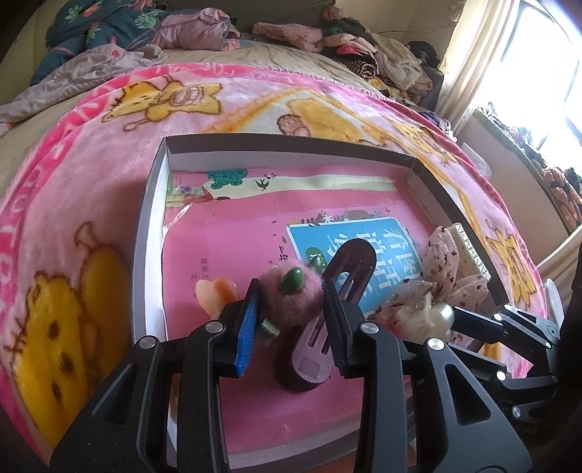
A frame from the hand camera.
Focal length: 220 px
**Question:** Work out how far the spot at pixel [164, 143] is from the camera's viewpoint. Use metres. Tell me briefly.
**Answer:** The distance between the lens and the spot at pixel [164, 143] is 0.151 m.

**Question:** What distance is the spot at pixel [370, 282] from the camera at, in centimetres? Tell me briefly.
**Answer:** The spot at pixel [370, 282] sits 15.9 cm from the camera.

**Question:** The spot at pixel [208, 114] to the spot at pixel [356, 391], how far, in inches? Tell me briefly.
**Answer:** Between the spot at pixel [208, 114] and the spot at pixel [356, 391], the distance is 13.4 in.

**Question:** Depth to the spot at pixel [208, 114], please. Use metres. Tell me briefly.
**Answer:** Along the camera's viewing axis, the spot at pixel [208, 114] is 0.264 m out.

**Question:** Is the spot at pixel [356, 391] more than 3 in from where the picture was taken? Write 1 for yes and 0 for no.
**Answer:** 1

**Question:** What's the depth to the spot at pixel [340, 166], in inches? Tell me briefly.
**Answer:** The spot at pixel [340, 166] is at a depth of 9.2 in.

